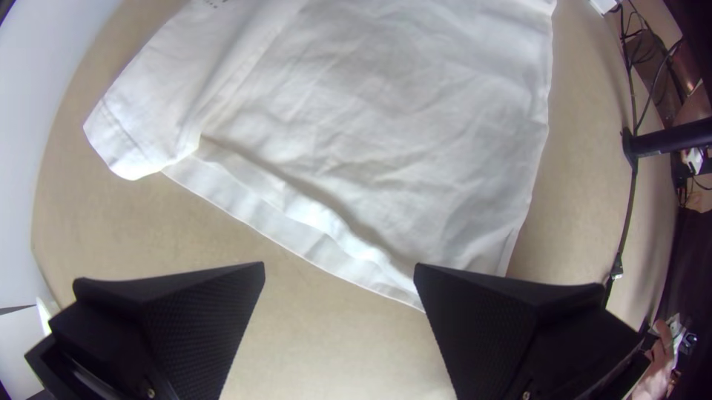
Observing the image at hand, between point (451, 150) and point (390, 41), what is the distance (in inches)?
3.76

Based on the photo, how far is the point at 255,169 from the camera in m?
0.161

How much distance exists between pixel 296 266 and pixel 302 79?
0.425 ft

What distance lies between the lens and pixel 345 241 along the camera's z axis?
154 millimetres

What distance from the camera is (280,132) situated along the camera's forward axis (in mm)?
164

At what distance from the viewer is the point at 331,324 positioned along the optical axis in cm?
16.4

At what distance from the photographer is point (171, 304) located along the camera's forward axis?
4.8cm

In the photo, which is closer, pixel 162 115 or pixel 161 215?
pixel 162 115

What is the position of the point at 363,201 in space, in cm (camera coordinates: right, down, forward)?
(1.6, -0.2, 16.0)

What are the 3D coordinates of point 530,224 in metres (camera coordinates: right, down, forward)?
(0.151, 0.015, 0.159)

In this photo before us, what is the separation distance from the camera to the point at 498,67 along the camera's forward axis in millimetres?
157

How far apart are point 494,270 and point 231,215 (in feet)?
0.619

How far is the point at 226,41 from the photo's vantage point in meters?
0.154

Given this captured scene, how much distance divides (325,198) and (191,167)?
100mm

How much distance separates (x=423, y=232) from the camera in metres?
0.158

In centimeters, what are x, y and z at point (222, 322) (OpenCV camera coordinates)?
(-3.8, 3.9, 7.2)

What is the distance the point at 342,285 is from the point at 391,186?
7.2cm

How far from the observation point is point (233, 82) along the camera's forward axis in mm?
156

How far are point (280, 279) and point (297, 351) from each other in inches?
2.27
